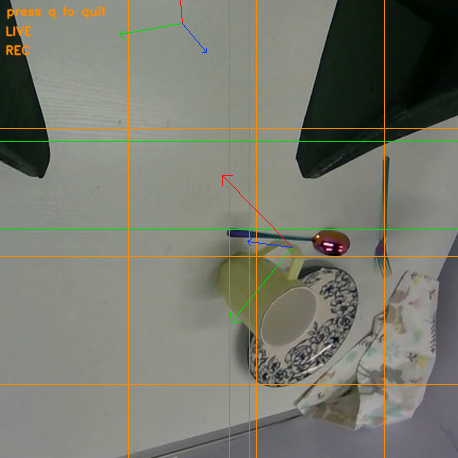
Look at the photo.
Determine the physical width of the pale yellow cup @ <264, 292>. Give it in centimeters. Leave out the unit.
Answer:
9.2
